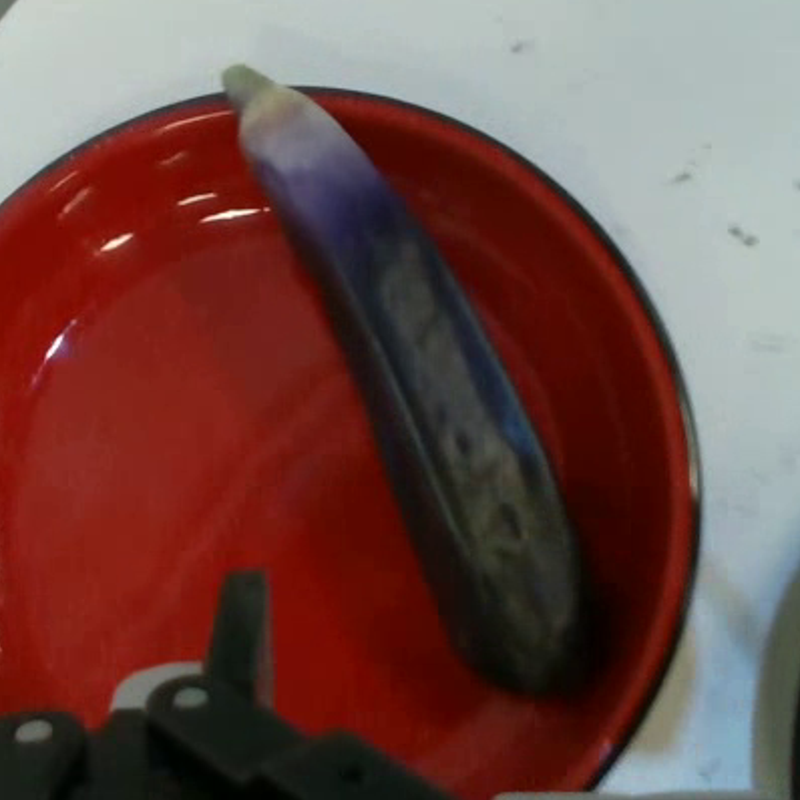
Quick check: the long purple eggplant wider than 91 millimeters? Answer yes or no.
no
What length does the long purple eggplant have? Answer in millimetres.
approximately 184 millimeters
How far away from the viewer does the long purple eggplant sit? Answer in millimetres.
approximately 332 millimeters
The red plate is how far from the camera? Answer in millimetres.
approximately 390 millimeters
